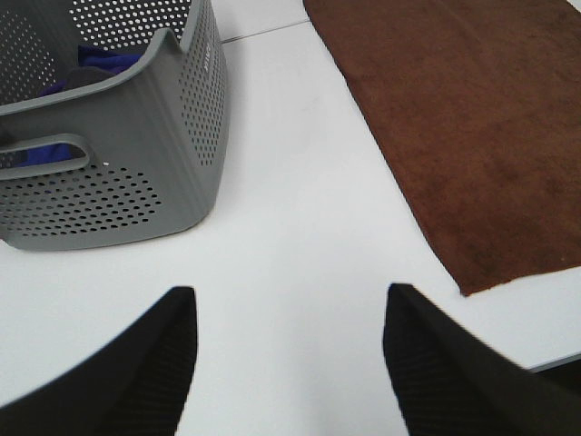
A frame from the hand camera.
Q: distance from the towel at (472,118) to the surface at (193,397)?
A: 40.1 centimeters
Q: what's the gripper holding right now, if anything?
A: nothing, it's empty
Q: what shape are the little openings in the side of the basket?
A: they're small and roundish.
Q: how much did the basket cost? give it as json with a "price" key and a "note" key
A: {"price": null, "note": "can't tell the price from a photo"}
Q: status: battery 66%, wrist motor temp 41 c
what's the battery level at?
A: 66%
